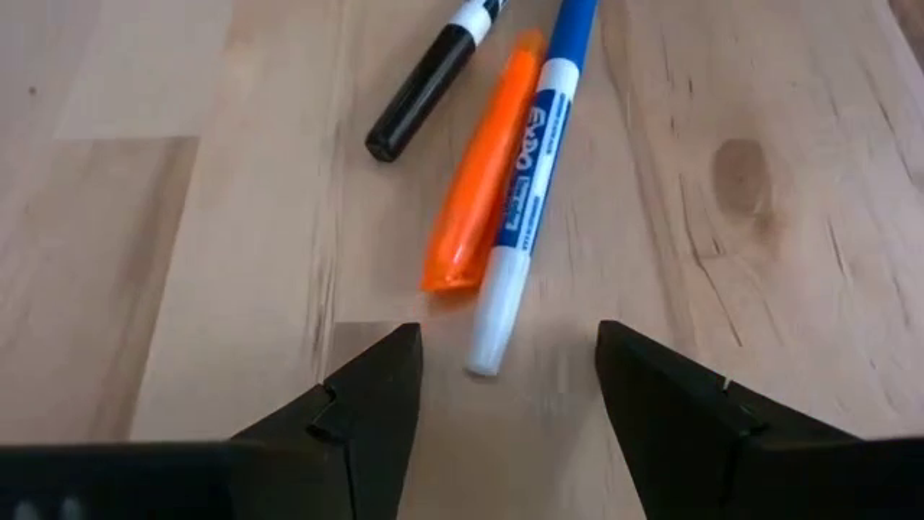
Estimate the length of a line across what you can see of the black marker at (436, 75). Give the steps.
True span ≈ 1.0 cm
Endpoints: (419, 63), (448, 85)
Apparent span = √((448 - 419)² + (85 - 63)²) = 36 px
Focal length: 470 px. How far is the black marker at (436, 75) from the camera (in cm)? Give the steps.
Distance = focal length × true span / apparent span = 470 × 1.0 / 36 = 13.1 cm
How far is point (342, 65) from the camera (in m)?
0.145
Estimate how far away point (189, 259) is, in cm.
12.0
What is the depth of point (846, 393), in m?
0.108
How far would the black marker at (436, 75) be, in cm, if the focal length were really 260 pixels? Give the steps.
Distance = focal length × true span / apparent span = 260 × 1.0 / 36 = 7.2 cm
